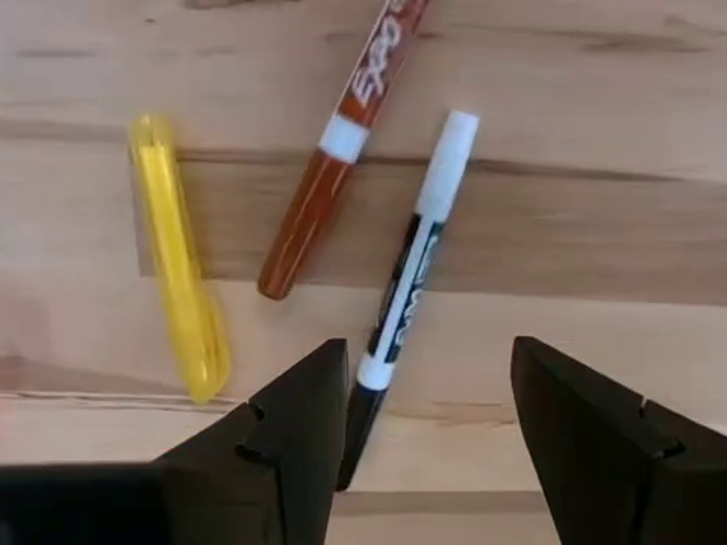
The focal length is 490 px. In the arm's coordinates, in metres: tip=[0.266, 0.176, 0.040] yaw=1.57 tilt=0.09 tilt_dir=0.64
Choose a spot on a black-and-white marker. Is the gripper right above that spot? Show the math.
Black-and-white marker: pixel (411, 295)
Where the gripper would land: (413, 273)
Error right in the image ≈ -0.001 m
Error up in the image ≈ -0.008 m
Image right, in the arm's axes = (cos(yaw), sin(yaw)) = (cos(1.57), sin(1.57)) = (0.001, 1.000)
Image up, in the arm's axes = (-sin(yaw), cos(yaw)) = (-1.000, 0.001)
Move = error right * image right + error up * image up = -0.001 * (0.001, 1.000) + (-0.008) * (-1.000, 0.001) = (0.008, -0.001) m
Goal = tip + move = (0.266, 0.176) + (0.008, -0.001) = (0.274, 0.175) m
Distance to move = sqrt(0.008^2 + (-0.001)^2) = 0.008 m
Lined up (within 0.02 m)? 0.008 < 0.02, so yes
